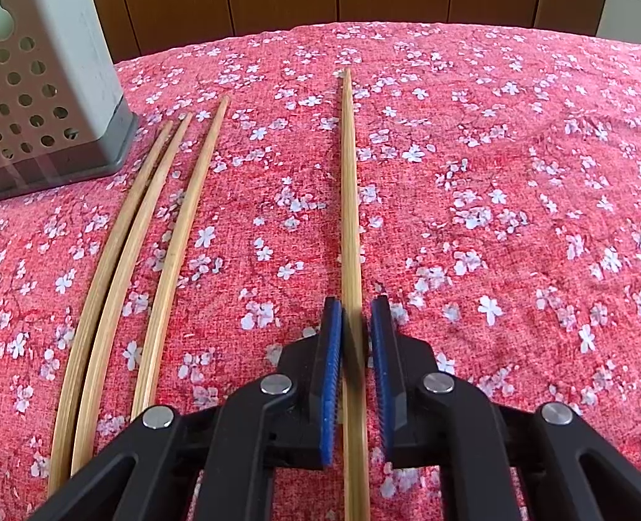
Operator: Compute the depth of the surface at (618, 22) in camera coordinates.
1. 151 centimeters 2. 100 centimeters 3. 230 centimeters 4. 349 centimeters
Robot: 2
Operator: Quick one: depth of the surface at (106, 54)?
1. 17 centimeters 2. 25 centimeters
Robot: 1
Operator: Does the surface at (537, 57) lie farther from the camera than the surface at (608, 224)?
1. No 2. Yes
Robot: 2
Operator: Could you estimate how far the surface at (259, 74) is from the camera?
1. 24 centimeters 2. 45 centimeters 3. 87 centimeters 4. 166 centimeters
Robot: 1
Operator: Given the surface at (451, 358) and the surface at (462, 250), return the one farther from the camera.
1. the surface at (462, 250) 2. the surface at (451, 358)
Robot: 1
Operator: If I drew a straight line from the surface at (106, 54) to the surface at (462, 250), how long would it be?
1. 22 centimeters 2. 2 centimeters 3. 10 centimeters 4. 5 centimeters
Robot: 1
